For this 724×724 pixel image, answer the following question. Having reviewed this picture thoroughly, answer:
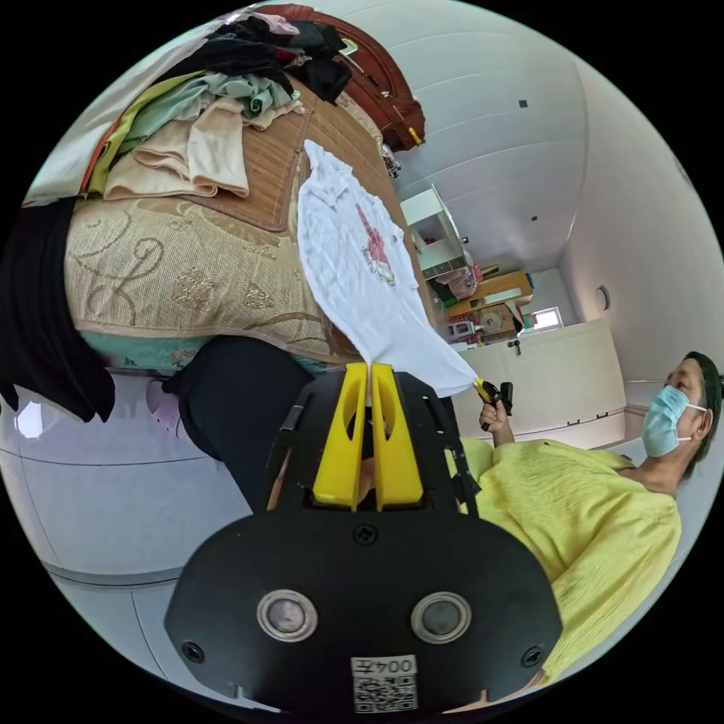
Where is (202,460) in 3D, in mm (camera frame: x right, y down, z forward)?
(-577, 319, 580)

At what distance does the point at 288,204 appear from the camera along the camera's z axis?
30.3 centimetres

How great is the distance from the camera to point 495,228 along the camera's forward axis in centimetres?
268.4

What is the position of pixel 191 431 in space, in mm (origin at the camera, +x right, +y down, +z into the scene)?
(-235, 83, 222)

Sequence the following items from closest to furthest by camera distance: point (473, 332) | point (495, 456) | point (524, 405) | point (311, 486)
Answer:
point (311, 486) < point (495, 456) < point (524, 405) < point (473, 332)

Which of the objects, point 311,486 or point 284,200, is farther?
point 284,200

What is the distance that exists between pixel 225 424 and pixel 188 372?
102mm

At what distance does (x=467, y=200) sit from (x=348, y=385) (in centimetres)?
350.2

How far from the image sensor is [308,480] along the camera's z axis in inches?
2.49

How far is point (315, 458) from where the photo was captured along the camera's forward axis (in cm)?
7.0

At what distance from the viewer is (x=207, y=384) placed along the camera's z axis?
7.88 inches

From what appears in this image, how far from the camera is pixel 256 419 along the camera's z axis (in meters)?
0.208

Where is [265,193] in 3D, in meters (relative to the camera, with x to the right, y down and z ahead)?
(-0.168, -0.298, 0.262)

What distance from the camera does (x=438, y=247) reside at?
2563mm

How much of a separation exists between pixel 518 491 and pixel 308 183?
2.296 ft

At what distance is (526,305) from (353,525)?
5.491 m

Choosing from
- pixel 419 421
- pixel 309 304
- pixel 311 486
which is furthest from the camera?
pixel 309 304

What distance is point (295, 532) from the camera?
0.148 ft

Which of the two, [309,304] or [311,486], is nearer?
[311,486]

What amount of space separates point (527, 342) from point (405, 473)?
2.392 m

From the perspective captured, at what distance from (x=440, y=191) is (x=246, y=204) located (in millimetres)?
3040

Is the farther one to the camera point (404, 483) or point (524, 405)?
point (524, 405)

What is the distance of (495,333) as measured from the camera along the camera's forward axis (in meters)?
4.060
